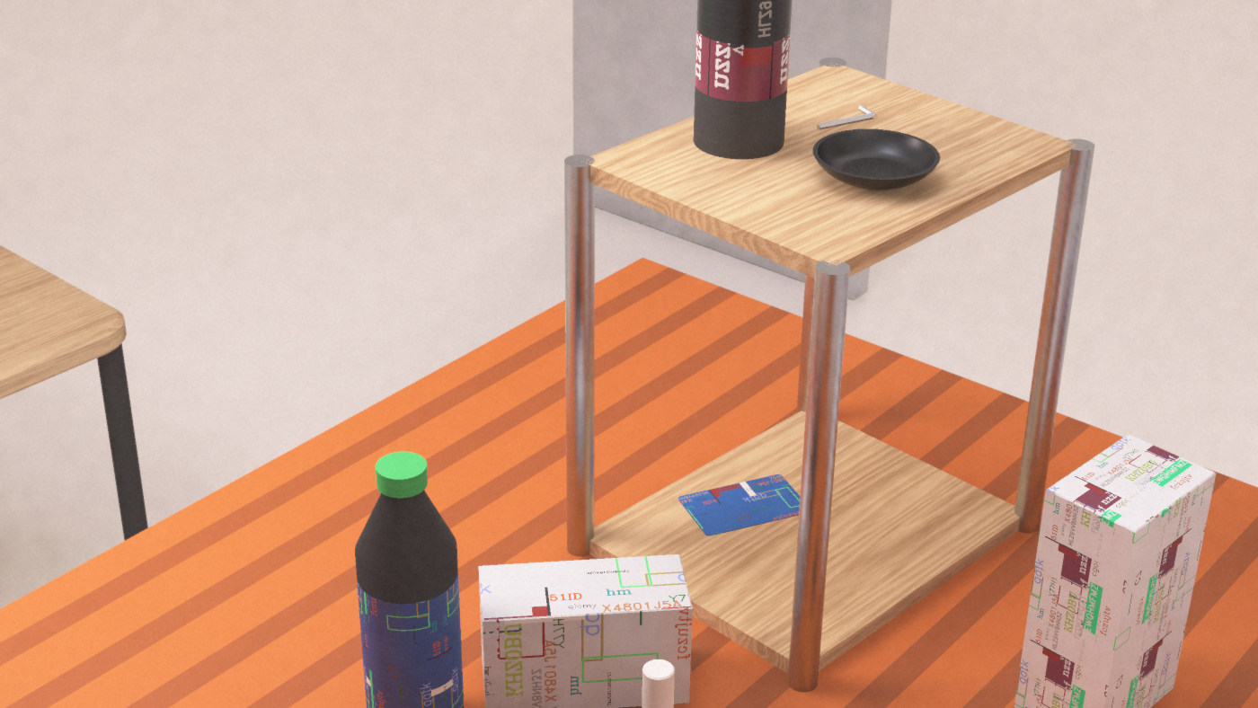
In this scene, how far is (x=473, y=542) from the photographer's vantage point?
4.456ft

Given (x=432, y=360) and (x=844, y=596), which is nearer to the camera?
(x=844, y=596)

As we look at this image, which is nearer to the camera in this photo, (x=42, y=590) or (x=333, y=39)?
(x=42, y=590)

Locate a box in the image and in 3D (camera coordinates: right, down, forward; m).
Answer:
[1113, 579], at (0.288, 0.134, 1.108)

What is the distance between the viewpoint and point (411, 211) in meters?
3.321

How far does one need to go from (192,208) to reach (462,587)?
215.7 centimetres

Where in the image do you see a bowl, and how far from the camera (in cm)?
(875,158), 119.9 cm

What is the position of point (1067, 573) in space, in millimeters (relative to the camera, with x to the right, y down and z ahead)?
(266, 133, 1132)

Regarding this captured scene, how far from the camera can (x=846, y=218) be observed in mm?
1130

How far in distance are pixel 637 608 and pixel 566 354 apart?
0.195m

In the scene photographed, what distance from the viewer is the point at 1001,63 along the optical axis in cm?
399.6

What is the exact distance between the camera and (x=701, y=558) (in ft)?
4.341

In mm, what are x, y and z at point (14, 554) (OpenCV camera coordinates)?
(-794, 260, 2410)

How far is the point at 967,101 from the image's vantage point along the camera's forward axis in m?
3.802

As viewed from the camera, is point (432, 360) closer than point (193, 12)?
Yes

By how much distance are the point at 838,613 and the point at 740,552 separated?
94 mm

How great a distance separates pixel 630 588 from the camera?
1.183 m

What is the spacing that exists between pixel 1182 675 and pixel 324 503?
62.5 centimetres

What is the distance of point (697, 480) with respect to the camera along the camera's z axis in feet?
4.627
